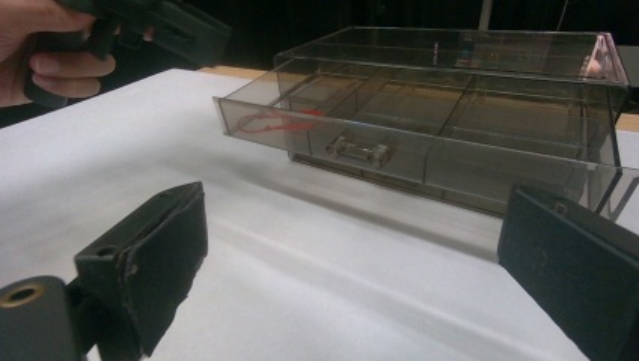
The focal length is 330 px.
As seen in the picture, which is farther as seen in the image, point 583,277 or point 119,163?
point 119,163

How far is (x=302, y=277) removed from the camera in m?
0.21

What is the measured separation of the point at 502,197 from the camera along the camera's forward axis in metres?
0.16

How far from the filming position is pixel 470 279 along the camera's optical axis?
0.20 m

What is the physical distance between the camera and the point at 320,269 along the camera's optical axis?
0.716ft

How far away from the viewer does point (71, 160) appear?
1.251ft

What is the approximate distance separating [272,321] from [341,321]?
1.59 inches

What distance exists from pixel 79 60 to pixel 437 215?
27.7cm

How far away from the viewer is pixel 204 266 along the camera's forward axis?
22.9 centimetres

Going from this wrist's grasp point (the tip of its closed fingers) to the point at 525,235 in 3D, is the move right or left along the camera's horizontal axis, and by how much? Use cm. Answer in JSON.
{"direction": "right", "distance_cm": 4.3}

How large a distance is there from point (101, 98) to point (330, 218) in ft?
1.69

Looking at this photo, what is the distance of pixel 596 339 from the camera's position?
0.216ft

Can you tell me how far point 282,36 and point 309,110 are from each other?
1407 mm

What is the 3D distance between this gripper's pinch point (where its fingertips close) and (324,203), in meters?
0.16

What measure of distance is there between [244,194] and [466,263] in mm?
187

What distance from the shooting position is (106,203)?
303mm

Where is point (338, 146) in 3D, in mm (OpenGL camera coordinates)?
(11, 19, -183)

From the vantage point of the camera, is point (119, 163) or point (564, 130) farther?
point (119, 163)

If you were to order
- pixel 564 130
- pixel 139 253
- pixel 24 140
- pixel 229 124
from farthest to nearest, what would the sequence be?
pixel 24 140, pixel 229 124, pixel 564 130, pixel 139 253

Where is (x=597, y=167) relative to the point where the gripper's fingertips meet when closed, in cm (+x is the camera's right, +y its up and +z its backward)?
(10.0, 1.1, -1.5)

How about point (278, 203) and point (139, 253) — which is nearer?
point (139, 253)

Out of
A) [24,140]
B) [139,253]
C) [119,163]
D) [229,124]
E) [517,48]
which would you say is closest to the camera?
[139,253]

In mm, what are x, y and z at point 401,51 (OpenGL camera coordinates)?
(82, 128, -326)

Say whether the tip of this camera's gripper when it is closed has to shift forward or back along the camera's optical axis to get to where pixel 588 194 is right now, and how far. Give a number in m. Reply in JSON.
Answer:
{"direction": "forward", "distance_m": 0.021}

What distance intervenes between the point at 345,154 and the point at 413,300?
3.77 inches

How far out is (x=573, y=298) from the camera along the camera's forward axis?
7.0 cm

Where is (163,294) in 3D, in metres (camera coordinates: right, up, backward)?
(-0.033, -0.024, -0.070)
